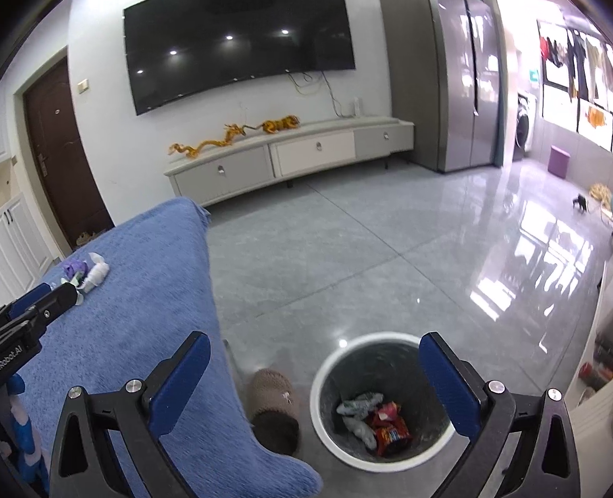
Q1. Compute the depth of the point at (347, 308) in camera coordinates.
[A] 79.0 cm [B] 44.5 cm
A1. A

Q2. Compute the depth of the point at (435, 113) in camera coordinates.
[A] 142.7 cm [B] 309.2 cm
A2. A

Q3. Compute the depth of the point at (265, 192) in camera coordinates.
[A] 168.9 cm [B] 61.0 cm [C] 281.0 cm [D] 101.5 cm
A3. A

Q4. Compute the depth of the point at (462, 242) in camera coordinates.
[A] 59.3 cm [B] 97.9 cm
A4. B

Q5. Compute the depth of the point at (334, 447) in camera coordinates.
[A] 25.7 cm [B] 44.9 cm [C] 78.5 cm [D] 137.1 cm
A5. A

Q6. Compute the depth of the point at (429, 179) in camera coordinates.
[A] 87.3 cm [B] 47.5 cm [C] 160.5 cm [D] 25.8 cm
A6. C

